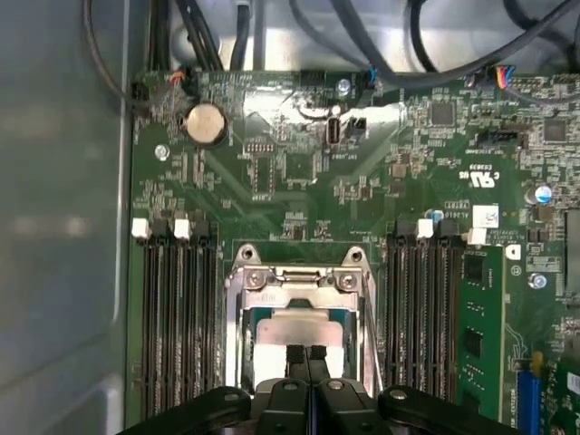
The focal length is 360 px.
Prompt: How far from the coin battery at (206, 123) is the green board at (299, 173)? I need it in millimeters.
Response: 54 mm

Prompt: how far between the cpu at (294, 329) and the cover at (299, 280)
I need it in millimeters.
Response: 24 mm

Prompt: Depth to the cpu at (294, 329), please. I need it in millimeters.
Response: 172 mm

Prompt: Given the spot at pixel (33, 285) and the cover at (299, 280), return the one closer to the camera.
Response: the spot at pixel (33, 285)

